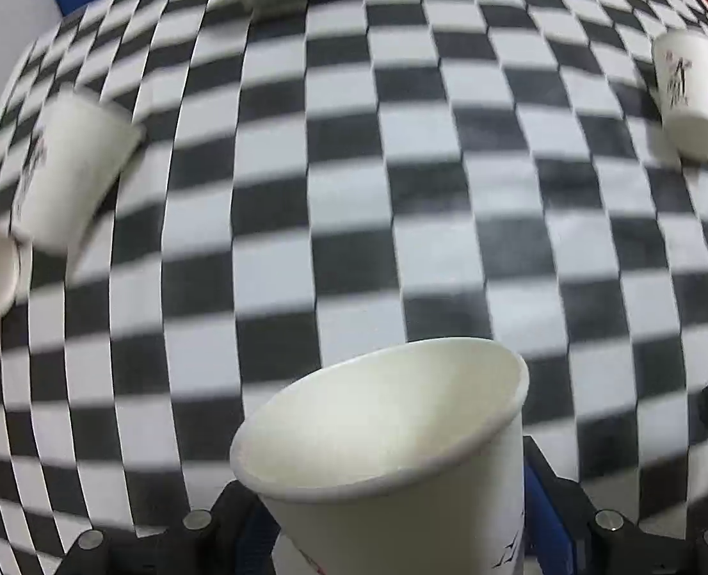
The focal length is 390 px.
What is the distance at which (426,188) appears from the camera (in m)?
0.221

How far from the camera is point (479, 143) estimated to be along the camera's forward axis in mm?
227

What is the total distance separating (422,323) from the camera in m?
0.203

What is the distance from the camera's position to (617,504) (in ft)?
0.553

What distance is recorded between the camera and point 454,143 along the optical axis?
0.227 metres

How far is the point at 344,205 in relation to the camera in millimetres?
221

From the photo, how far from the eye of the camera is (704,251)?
20.2 centimetres

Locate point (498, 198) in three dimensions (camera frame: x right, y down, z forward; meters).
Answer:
(0.083, -0.054, 0.217)

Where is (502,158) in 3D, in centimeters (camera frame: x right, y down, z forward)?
(8.9, -8.2, 22.4)

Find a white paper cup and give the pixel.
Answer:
(399, 498)

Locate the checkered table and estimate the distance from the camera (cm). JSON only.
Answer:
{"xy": [431, 222], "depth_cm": 21.6}

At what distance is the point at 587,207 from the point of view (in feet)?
0.701
